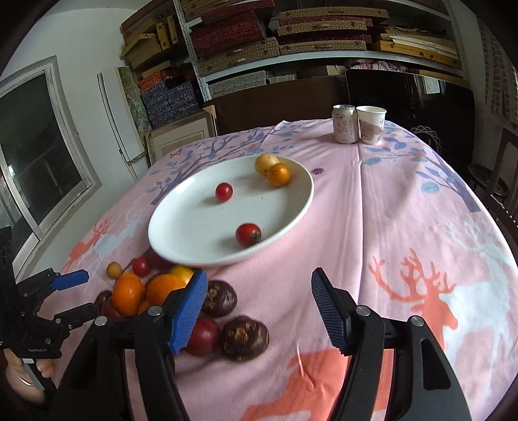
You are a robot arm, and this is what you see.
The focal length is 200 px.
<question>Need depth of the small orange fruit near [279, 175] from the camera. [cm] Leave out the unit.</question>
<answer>30.7</answer>
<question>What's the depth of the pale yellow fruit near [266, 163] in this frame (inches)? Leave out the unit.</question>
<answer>13.0</answer>
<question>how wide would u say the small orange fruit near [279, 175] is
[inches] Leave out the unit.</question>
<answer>1.5</answer>
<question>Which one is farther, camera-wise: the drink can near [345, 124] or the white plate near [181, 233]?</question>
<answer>drink can</answer>
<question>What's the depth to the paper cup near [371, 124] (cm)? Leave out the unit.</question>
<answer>36.1</answer>
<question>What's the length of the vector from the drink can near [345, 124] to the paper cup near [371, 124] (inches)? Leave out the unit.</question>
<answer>2.5</answer>
